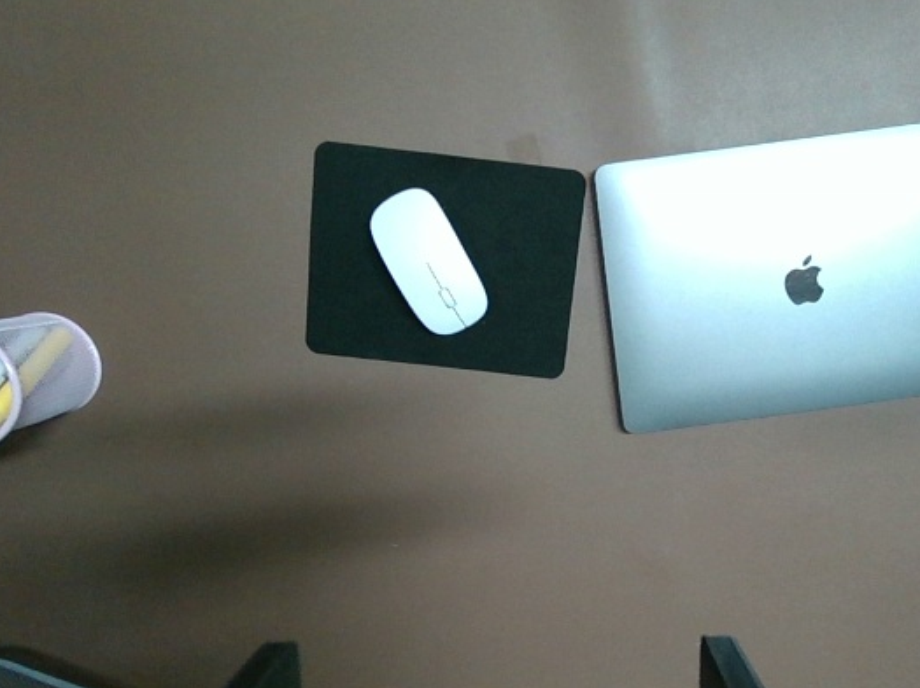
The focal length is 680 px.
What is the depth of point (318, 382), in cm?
54.4
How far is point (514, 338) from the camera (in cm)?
53.9
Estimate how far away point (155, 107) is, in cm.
50.0
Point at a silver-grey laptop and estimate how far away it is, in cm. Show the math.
Location: (805, 275)
Edges: (789, 142), (823, 406)
Size in pixels = √((823 - 789)² + (406 - 142)²) = 266 px
Actual size ≈ 20.8 cm
Distance = focal length × actual size / size in pixels = 680 × 20.8 / 266 = 53.2 cm
